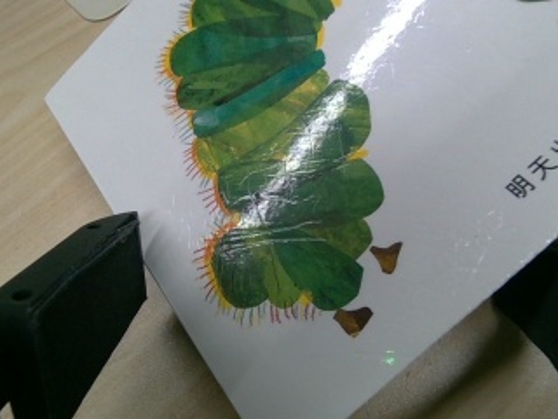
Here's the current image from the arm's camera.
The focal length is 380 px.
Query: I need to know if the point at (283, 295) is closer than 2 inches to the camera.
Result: no
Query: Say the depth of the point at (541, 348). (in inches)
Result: 3.0 inches
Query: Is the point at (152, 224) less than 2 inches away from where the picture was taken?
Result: no
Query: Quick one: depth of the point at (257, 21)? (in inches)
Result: 4.0 inches
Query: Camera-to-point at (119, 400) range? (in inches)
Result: 3.9 inches
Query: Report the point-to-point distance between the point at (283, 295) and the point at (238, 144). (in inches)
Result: 1.6 inches
